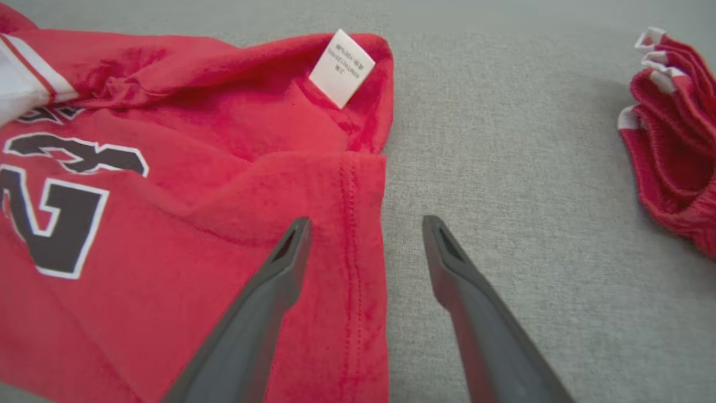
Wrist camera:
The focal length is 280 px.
Do you think the surface at (388,28) or the surface at (243,132) is closer to the camera? Reply in plain English.
Answer:
The surface at (243,132) is closest.
Do you think the surface at (583,135) or the surface at (182,16) is closer to the camera? Reply in plain English.
Answer:
The surface at (583,135) is closest.
Do you think the surface at (613,70) or the surface at (554,358) is closer to the camera? Reply in plain English.
Answer:
The surface at (554,358) is closest.
Can you tell if the surface at (419,289) is more than 20 cm away from the camera?
Answer:
no
